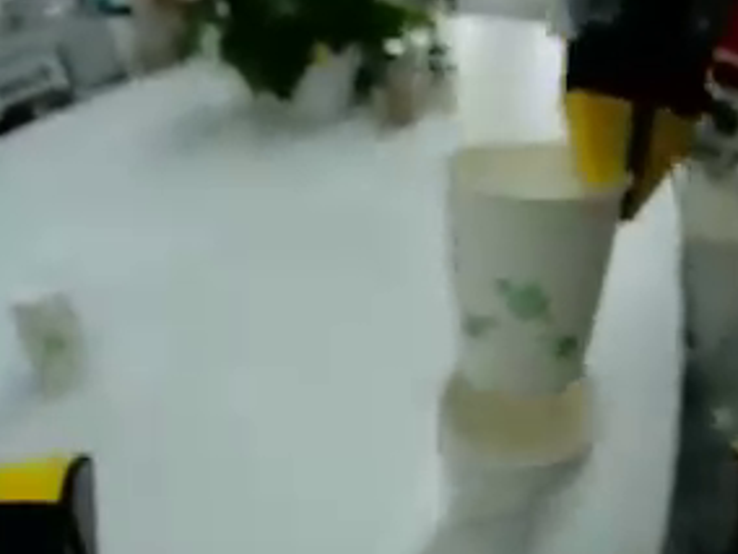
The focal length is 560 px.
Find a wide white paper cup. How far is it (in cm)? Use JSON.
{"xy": [531, 235], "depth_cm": 17.0}
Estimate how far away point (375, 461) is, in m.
0.319
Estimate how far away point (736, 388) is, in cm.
31.4
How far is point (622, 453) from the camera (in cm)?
31.2
